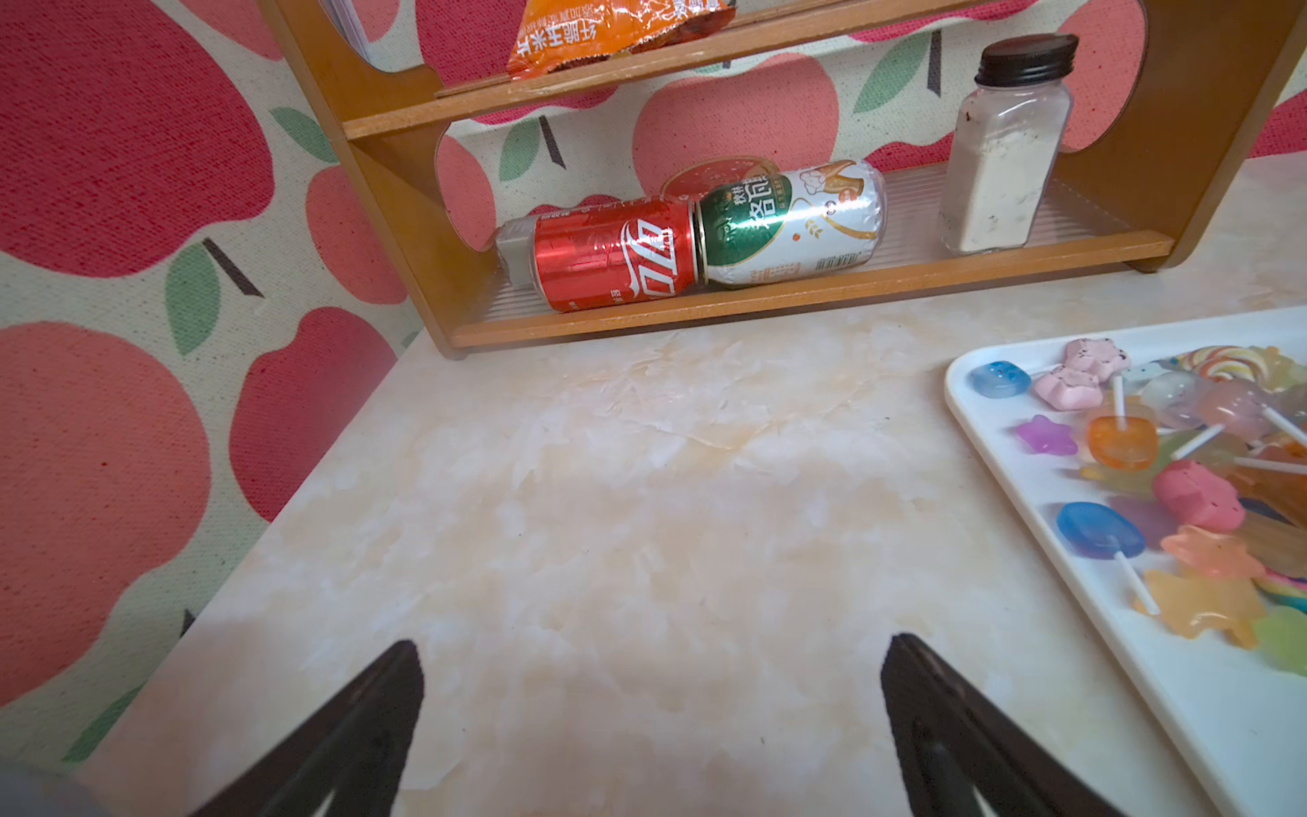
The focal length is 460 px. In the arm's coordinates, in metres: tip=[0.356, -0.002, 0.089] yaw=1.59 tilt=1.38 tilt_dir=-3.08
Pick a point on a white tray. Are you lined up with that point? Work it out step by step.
White tray: pixel (1178, 668)
Going straight down, the gripper lands at: (690, 782)
Offset right in the picture ≈ 0.152 m
Offset up in the picture ≈ 0.019 m
Picture right, in the arm's axes = (cos(yaw), sin(yaw)) = (cos(1.59), sin(1.59)) = (-0.019, 1.000)
Picture up, in the arm's axes = (-sin(yaw), cos(yaw)) = (-1.000, -0.019)
Move = offset right · picture right + offset up · picture up = 0.152 · (-0.019, 1.000) + 0.019 · (-1.000, -0.019) = (-0.022, 0.152) m
Goal = tip + move = (0.356, -0.002) + (-0.022, 0.152) = (0.334, 0.150) m
Distance to move = √((-0.022)² + 0.152²) = 0.154 m
Lined up (within 0.02 m)? 0.154 ≥ 0.02, so no
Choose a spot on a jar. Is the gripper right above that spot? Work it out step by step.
Jar: pixel (1014, 111)
Going straight down, the gripper lands at: (690, 782)
Offset right in the picture ≈ 0.209 m
Offset up in the picture ≈ 0.243 m
Picture right, in the arm's axes = (cos(yaw), sin(yaw)) = (cos(1.59), sin(1.59)) = (-0.019, 1.000)
Picture up, in the arm's axes = (-sin(yaw), cos(yaw)) = (-1.000, -0.019)
Move = offset right · picture right + offset up · picture up = 0.209 · (-0.019, 1.000) + 0.243 · (-1.000, -0.019) = (-0.247, 0.204) m
Goal = tip + move = (0.356, -0.002) + (-0.247, 0.204) = (0.109, 0.202) m
Distance to move = √((-0.247)² + 0.204²) = 0.320 m
Lined up (within 0.02 m)? 0.320 ≥ 0.02, so no
